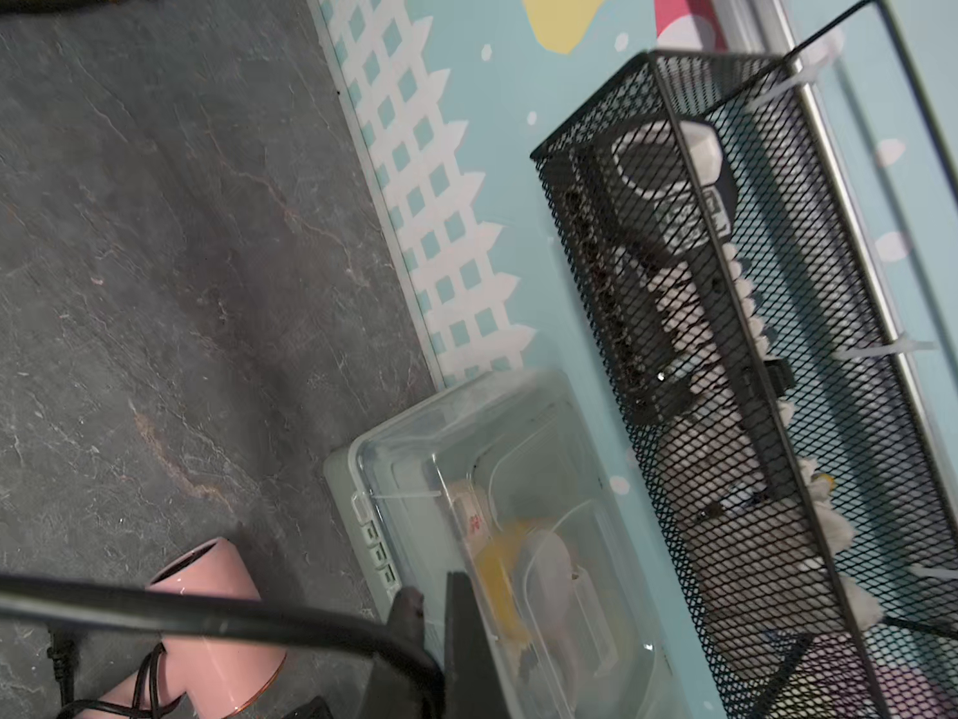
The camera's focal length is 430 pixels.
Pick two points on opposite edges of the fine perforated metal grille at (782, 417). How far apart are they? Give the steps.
Actual size: about 18.1 cm
Edge pixels: (640, 468), (898, 377)
Size in pixels = sqrt((898 - 640)^2 + (468 - 377)^2) = 274 px
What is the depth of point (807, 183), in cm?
28.3
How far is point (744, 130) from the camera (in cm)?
29.8
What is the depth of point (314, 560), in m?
0.461
